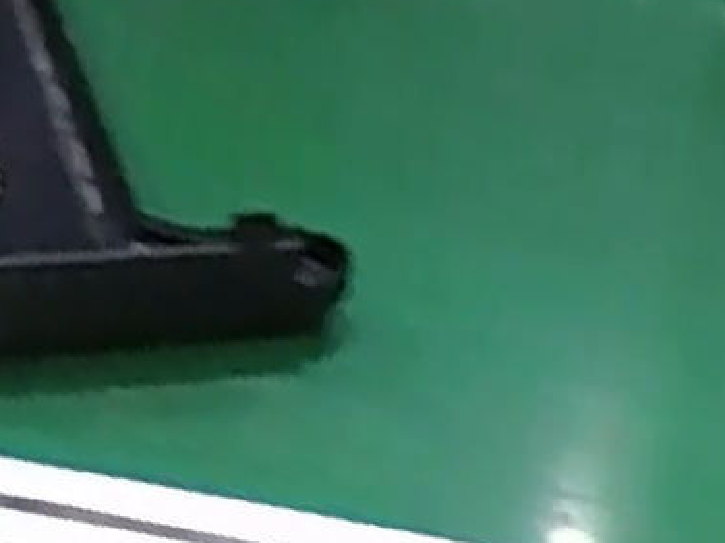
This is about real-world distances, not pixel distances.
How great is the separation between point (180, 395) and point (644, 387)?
90.9 cm

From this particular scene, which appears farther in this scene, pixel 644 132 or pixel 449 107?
pixel 449 107

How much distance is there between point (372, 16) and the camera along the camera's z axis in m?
1.19

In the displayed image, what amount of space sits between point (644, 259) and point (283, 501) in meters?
0.84

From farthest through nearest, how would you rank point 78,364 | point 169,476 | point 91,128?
point 91,128
point 78,364
point 169,476

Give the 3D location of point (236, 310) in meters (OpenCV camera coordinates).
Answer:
(-0.045, 0.014, 0.555)

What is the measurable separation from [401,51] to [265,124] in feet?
0.62

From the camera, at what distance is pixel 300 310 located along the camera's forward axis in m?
0.56

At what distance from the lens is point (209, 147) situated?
1.41m

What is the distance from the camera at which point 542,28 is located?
3.502 feet

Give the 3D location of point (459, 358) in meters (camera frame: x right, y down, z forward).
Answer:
(0.095, 0.085, 1.488)

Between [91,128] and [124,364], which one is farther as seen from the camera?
[91,128]

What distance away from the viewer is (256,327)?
0.56 metres

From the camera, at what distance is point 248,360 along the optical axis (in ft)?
1.80

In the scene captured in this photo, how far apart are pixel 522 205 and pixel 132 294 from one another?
0.82 meters

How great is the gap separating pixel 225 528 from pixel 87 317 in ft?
0.34

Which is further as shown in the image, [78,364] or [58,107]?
[58,107]

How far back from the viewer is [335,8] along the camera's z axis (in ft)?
3.99

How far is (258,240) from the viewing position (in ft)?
1.79

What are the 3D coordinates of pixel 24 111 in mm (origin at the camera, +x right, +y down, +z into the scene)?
(-153, -72, 710)

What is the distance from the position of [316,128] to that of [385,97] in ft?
0.34

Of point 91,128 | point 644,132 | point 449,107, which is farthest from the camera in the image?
point 449,107

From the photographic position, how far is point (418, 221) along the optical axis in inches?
53.65
